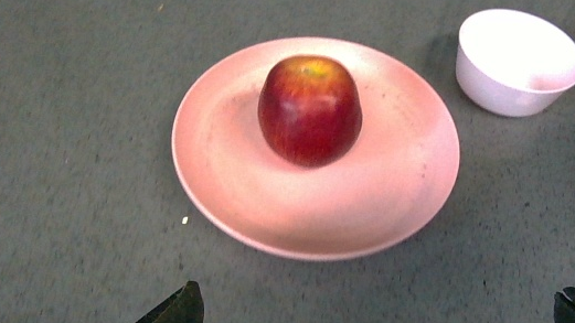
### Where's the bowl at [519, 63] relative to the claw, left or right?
right

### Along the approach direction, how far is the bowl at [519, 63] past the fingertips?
393 mm

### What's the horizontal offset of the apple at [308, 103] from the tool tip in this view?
27 mm to the left

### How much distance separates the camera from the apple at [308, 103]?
297 mm

